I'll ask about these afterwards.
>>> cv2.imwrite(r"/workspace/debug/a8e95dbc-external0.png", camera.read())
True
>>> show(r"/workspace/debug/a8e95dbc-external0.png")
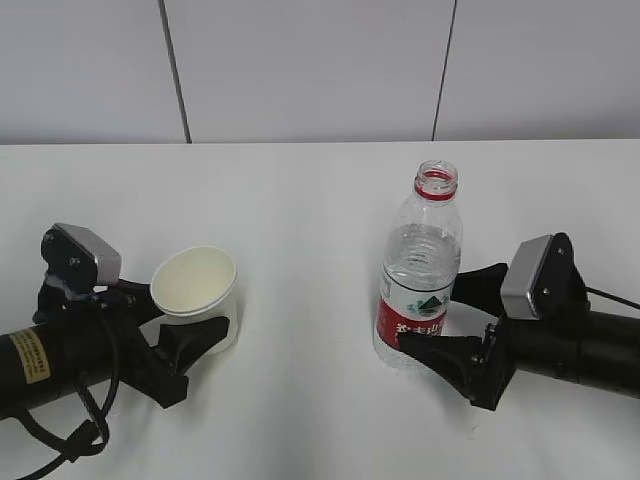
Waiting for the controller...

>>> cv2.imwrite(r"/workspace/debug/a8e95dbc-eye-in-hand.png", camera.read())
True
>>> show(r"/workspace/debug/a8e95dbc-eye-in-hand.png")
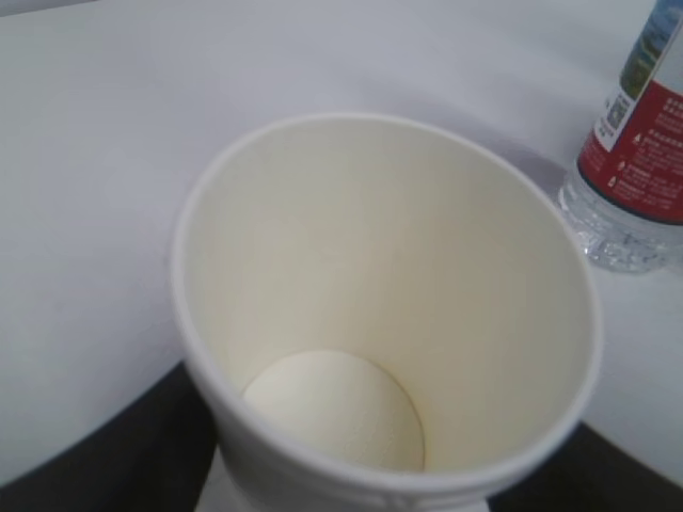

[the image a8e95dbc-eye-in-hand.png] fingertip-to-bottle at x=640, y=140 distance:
6 in
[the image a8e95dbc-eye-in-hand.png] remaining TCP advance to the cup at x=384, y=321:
1 in
